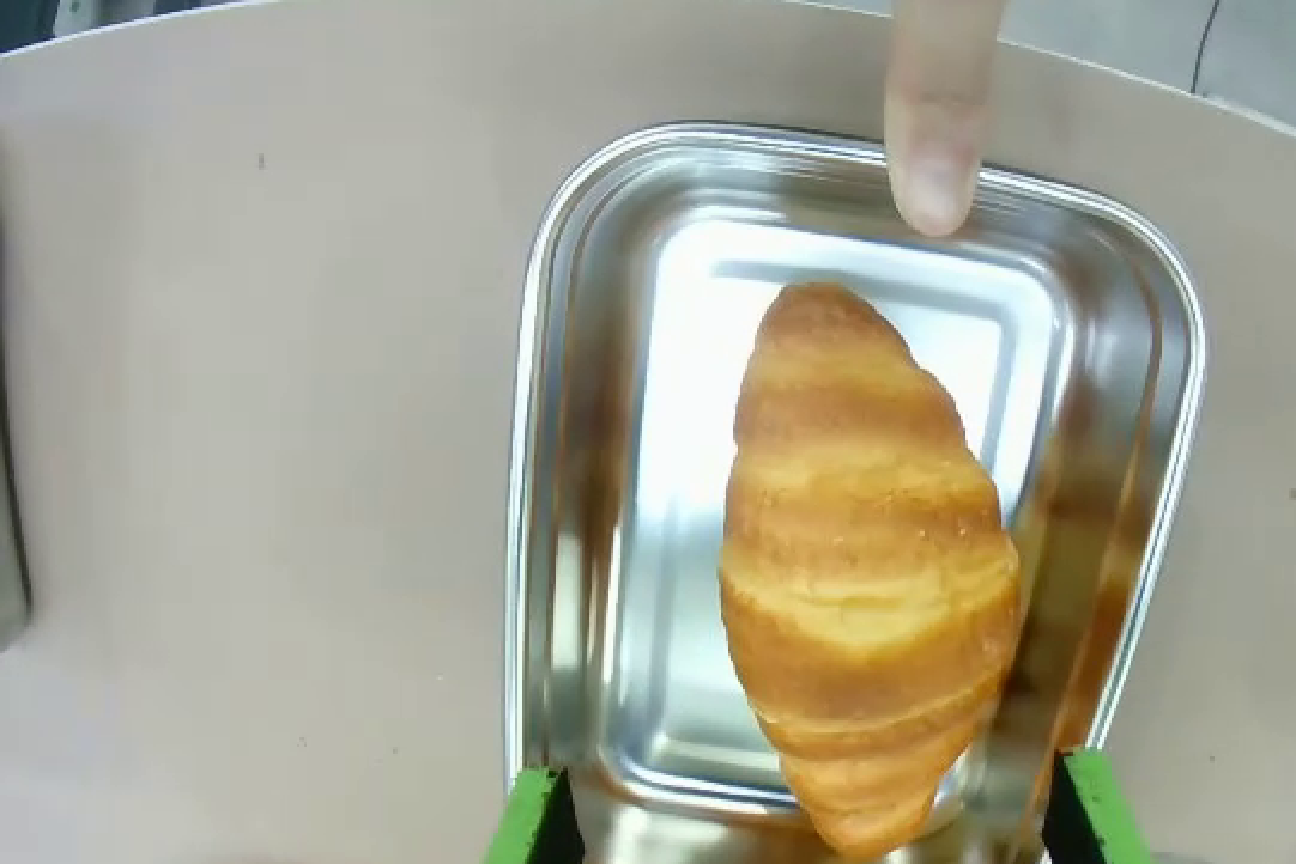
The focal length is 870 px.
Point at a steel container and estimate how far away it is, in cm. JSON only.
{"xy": [576, 527], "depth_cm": 19.8}
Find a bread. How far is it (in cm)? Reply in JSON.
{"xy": [861, 561], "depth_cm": 16.0}
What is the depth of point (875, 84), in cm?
18.0
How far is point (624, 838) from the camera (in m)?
0.225
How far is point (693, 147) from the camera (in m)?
0.139
